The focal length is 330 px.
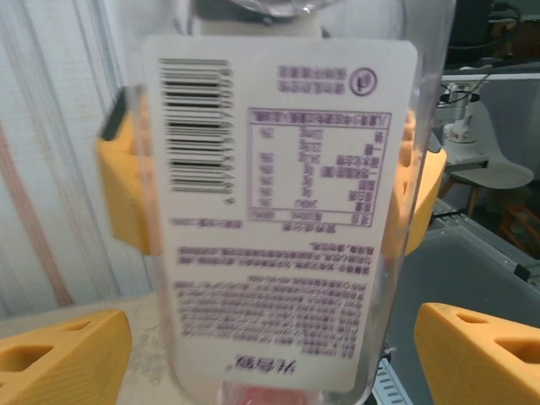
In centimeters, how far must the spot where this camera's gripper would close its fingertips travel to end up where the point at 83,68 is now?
62.9

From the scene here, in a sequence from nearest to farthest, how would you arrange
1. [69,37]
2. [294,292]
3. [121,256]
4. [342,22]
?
[342,22] < [294,292] < [69,37] < [121,256]

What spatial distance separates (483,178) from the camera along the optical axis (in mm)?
1965

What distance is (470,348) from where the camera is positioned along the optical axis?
0.227 ft

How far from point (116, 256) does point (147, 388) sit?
0.31 m

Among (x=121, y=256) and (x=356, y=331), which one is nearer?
(x=356, y=331)

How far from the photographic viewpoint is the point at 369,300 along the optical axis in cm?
8.4

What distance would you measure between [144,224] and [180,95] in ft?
0.13

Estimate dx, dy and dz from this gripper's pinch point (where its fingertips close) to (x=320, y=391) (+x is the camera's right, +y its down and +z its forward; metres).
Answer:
(0.016, 0.025, 0.006)

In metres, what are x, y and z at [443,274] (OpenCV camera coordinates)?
(0.392, 0.164, 0.723)

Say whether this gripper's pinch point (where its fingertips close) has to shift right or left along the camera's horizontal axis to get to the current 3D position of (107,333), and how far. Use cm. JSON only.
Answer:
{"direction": "left", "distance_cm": 4.1}

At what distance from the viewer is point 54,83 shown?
1.859 ft

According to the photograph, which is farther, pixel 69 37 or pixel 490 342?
pixel 69 37

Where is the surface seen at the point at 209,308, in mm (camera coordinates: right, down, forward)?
(-14, 27, 83)

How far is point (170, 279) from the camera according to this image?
0.265 feet

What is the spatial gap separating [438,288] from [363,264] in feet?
2.34

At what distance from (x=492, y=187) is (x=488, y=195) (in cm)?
30.8

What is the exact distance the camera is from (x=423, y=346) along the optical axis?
89 mm

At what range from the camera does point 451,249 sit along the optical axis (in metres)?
0.80

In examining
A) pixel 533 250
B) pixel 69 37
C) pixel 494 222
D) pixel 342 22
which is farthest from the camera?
pixel 494 222

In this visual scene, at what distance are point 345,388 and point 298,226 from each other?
0.06 m

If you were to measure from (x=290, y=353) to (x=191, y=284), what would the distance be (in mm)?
34

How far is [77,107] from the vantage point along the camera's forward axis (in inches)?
23.23

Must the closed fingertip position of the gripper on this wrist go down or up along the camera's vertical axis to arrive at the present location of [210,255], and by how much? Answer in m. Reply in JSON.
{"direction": "up", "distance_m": 0.021}

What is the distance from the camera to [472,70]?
746 mm

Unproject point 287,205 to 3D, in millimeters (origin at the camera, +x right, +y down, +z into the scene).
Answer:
(5, 1, 72)
